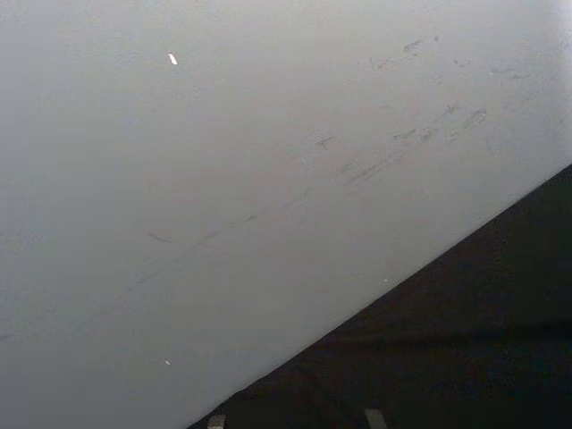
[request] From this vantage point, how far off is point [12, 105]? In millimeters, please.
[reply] 317 mm
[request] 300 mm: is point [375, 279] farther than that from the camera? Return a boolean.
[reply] True
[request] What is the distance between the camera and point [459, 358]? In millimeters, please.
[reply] 360 mm
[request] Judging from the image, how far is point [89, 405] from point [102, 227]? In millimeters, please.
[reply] 213 mm
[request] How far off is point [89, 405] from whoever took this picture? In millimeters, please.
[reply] 401 mm
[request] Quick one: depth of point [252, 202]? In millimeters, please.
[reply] 414 mm
